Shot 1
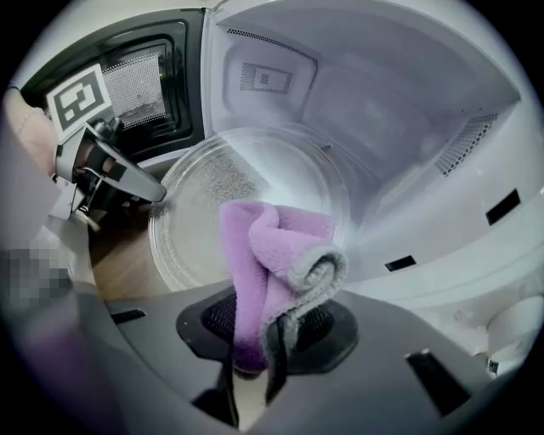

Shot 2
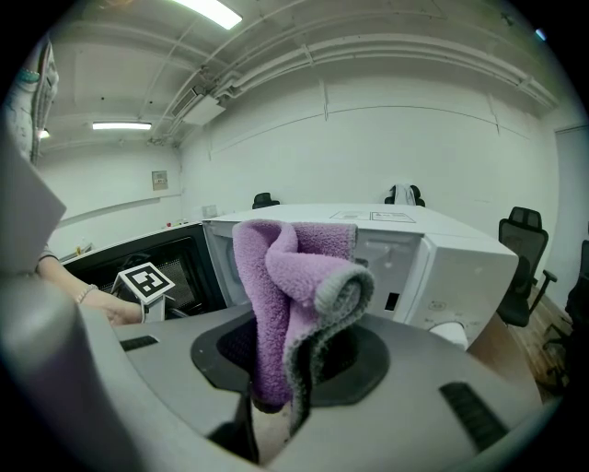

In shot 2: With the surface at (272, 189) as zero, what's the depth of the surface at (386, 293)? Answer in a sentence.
My estimate is -201.7 cm.
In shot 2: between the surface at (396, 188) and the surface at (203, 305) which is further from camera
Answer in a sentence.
The surface at (396, 188) sits farther back.
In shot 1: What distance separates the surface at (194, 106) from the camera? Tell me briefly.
Roughly 15.5 cm.
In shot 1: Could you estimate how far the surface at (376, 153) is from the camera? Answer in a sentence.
I'd estimate 22.6 cm.
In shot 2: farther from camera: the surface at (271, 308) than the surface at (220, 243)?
no
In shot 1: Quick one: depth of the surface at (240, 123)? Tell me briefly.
22.8 cm.
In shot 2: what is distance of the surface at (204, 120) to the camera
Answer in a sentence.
That's 211.4 cm.
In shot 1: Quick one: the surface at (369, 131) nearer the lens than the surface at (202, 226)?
no
